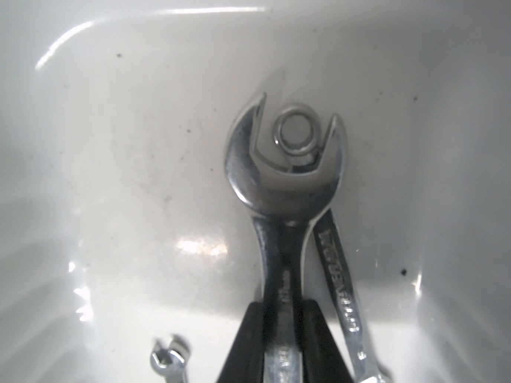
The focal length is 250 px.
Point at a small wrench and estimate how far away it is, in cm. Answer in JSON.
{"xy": [168, 361], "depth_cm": 10.4}
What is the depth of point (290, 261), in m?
0.086
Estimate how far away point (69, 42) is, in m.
0.074
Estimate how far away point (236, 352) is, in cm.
6.8
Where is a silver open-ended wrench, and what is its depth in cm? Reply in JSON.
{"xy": [283, 176], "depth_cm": 8.0}
